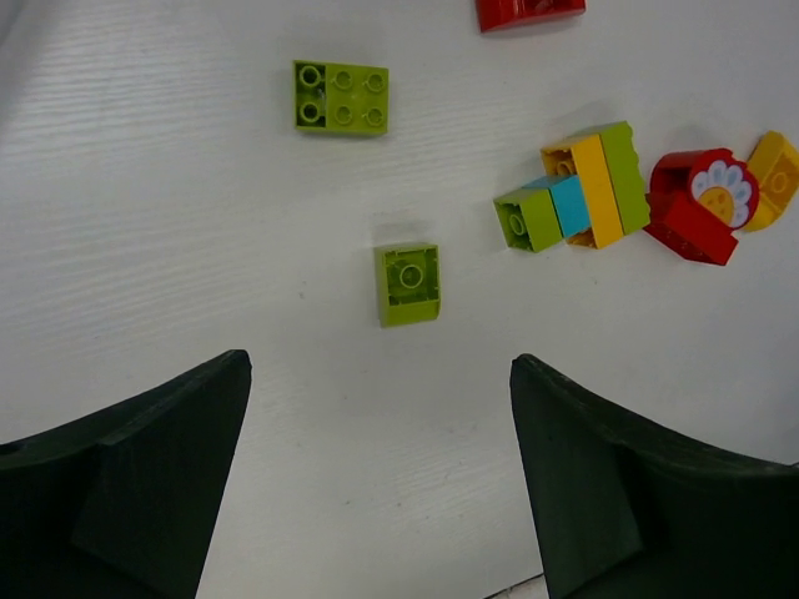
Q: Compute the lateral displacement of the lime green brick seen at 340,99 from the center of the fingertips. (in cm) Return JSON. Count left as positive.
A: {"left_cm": 2.2}
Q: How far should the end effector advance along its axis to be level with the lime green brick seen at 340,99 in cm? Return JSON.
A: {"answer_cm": 14.5}
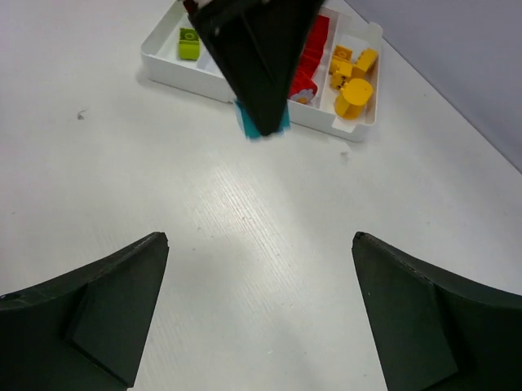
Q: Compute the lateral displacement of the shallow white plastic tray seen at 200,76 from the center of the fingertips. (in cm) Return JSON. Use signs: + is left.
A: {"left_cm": 8.1}
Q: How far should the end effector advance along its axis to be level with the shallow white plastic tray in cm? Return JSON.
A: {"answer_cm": 32.3}
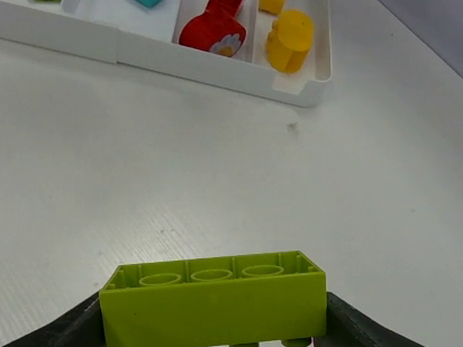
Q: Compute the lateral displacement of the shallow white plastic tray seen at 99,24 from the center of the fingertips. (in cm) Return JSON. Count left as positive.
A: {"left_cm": 10.3}
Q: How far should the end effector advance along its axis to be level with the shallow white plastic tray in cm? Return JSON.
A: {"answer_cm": 31.4}
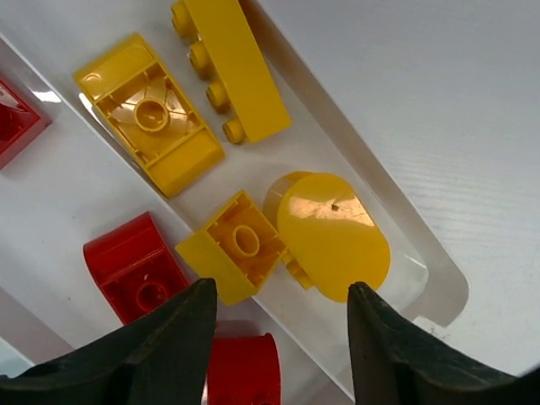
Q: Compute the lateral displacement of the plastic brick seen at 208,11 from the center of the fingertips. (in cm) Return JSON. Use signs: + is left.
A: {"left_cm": 2.7}
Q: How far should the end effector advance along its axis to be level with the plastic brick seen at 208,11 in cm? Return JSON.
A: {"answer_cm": 8.6}
